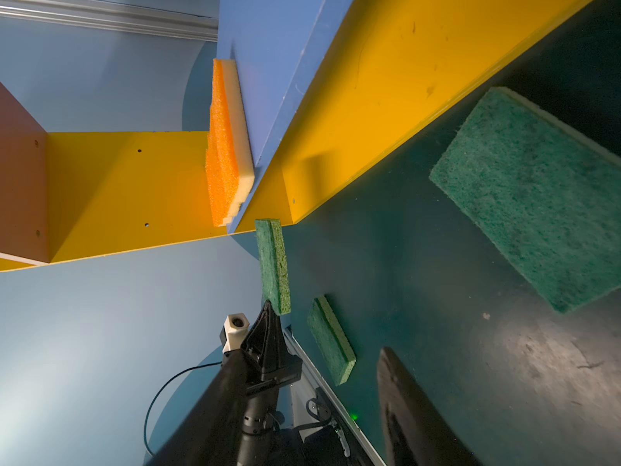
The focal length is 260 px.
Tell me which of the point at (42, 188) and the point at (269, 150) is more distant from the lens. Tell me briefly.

The point at (42, 188) is further.

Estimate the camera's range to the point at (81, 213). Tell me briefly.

The camera is 40.4 centimetres from the point at (81, 213).

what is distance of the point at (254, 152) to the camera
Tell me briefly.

Somewhere near 22.2 centimetres.

